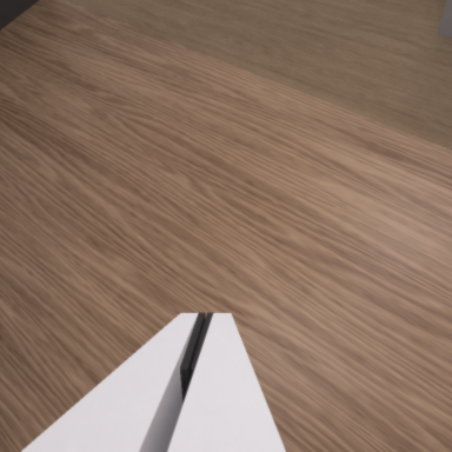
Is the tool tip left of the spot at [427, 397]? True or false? True.
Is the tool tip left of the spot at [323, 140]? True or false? True.
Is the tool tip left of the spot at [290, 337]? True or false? True.
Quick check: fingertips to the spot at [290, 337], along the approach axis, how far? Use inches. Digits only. 9.2
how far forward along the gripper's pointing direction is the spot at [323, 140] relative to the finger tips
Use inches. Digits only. 16.3
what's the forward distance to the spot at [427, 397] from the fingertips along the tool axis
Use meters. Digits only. 0.181
